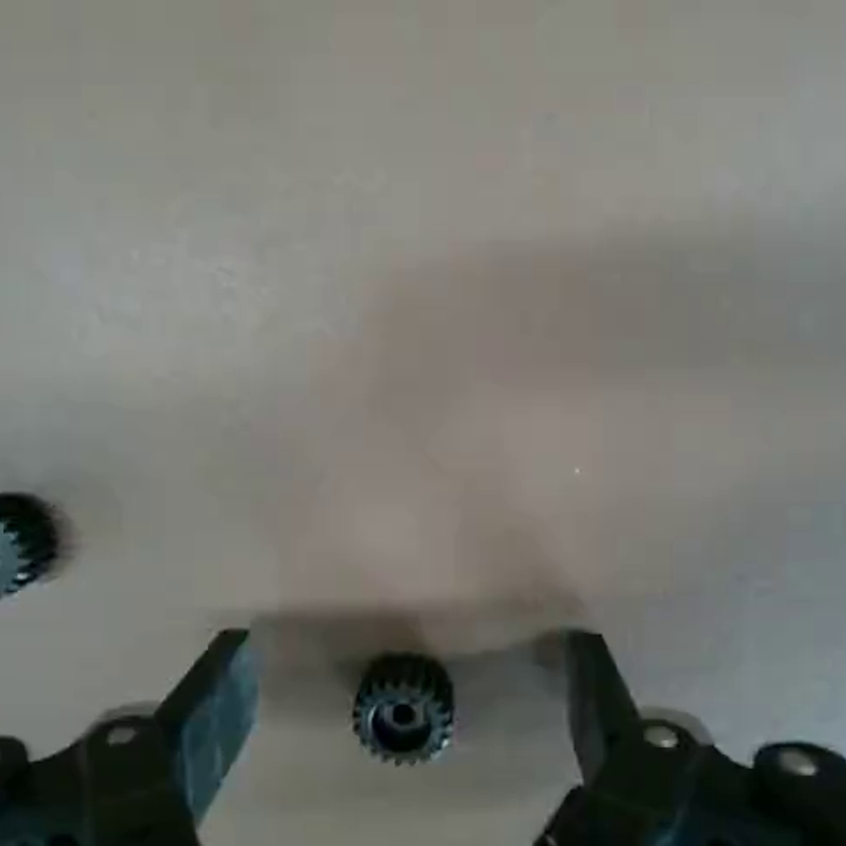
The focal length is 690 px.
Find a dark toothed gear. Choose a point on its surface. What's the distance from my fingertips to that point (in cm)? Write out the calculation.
Where the fingertips would meet: pixel (414, 654), depth ≈ 15.6 cm
Dark toothed gear: pixel (402, 704), depth ≈ 14.8 cm
Ahead = object depth - fingertip depth = 14.8 - 15.6 = -0.8 cm
Right of the fingertips ≈ -0.2 cm
Down from the fingertips ≈ 0.8 cm
Distance = sqrt(ahead^2 + right^2 + down^2) = sqrt((-0.8)^2 + (-0.2)^2 + 0.8^2) = 1.1 cm
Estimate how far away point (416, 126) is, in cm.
13.2
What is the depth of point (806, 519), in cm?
14.2
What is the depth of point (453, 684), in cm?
15.5
